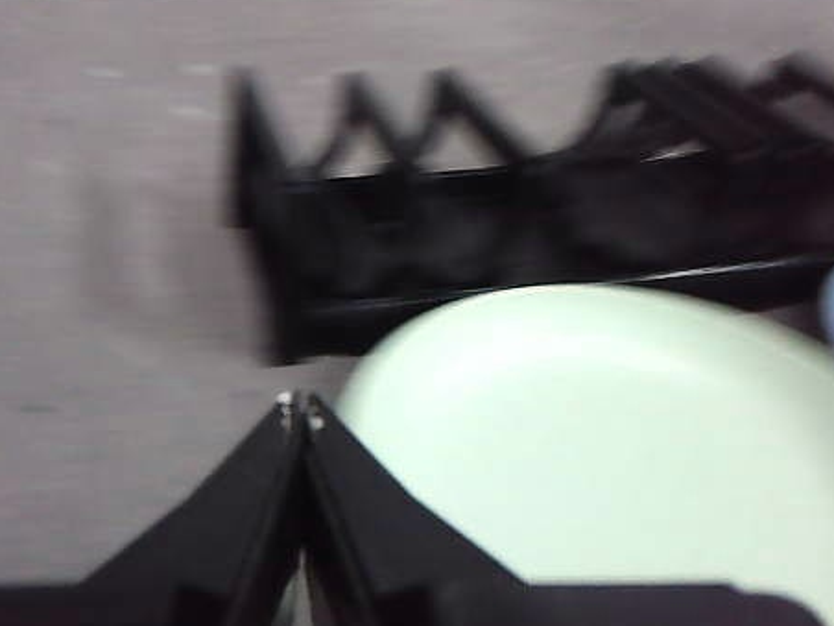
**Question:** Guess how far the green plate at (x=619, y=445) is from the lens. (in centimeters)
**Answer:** 31

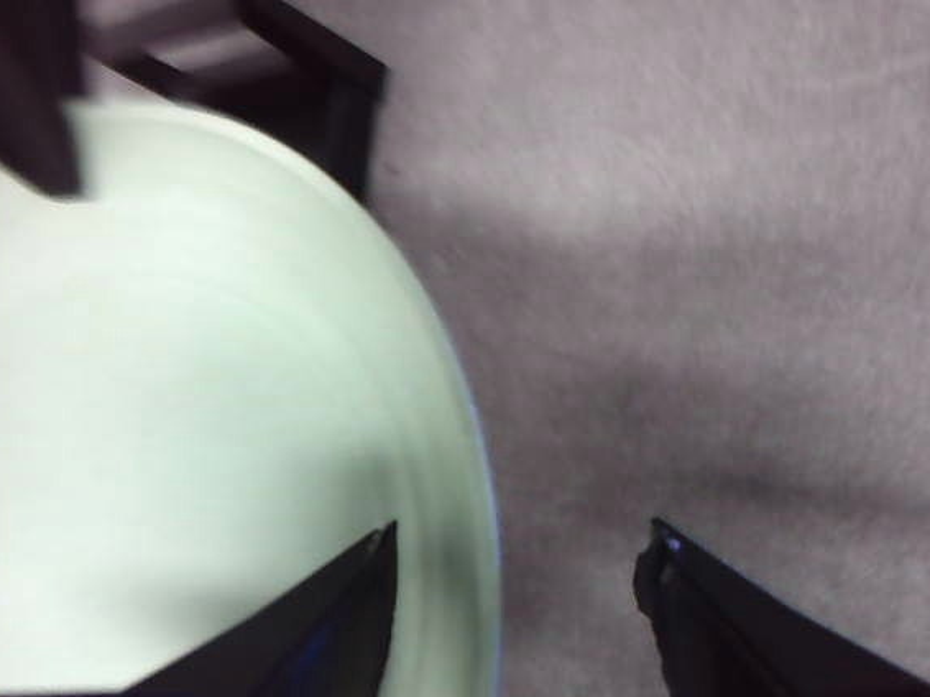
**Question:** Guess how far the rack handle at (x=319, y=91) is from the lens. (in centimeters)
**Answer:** 33

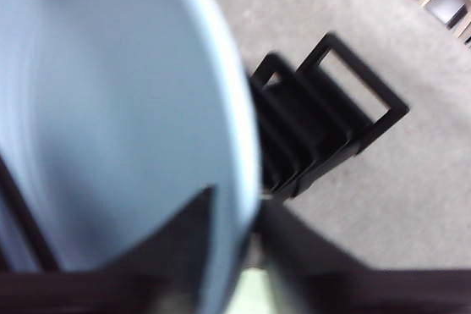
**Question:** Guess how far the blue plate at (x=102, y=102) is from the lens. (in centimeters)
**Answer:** 20

